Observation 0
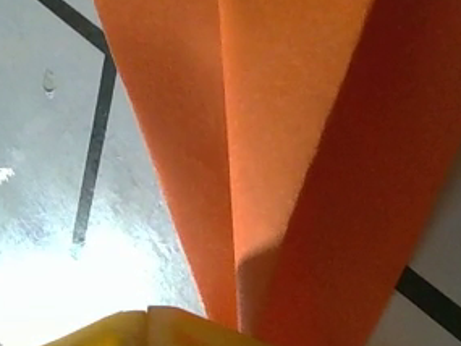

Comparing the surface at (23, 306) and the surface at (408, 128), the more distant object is the surface at (23, 306).
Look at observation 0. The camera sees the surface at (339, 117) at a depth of 0.078 meters.
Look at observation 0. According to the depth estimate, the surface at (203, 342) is 0.081 meters from the camera.
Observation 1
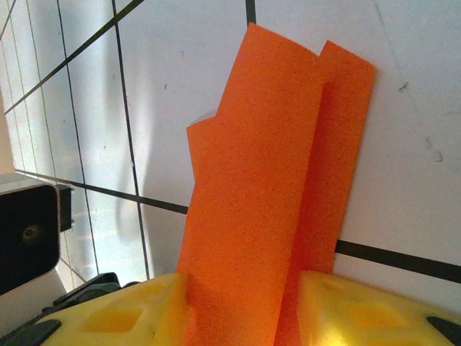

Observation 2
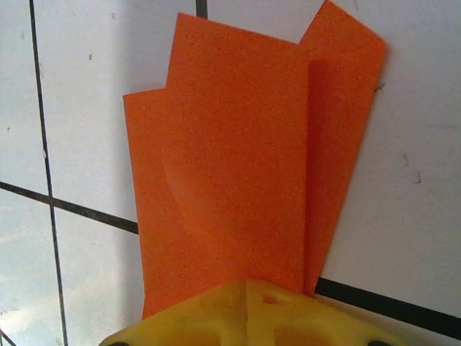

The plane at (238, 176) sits 0.087 meters from the camera.
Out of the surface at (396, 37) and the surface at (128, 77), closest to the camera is the surface at (396, 37).
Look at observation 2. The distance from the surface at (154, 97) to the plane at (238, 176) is 0.037 meters.
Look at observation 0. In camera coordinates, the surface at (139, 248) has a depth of 0.123 meters.
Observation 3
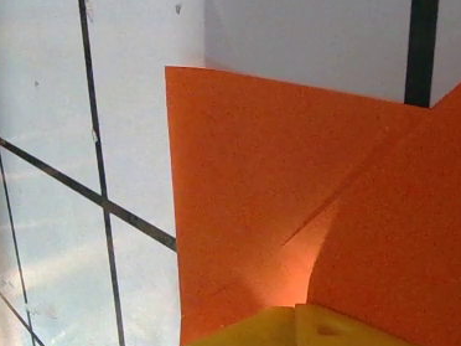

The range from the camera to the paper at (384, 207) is 0.071 meters.
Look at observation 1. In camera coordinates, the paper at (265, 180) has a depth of 0.082 meters.
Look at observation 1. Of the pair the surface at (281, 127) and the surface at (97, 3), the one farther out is the surface at (97, 3).
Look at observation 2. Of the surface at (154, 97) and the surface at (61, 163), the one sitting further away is the surface at (61, 163).
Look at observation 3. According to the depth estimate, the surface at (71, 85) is 0.150 meters from the camera.
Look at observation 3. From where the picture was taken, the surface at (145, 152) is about 0.126 meters away.
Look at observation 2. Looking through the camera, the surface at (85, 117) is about 0.139 meters away.
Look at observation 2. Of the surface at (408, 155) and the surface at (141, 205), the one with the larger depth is the surface at (141, 205).
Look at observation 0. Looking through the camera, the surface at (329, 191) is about 0.083 meters away.
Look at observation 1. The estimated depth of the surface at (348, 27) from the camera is 0.074 meters.
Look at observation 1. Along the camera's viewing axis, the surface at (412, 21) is 0.064 meters out.
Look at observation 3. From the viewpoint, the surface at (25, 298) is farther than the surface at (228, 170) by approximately 0.154 meters.
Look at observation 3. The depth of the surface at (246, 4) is 0.086 meters.
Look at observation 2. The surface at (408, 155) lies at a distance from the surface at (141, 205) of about 0.079 meters.
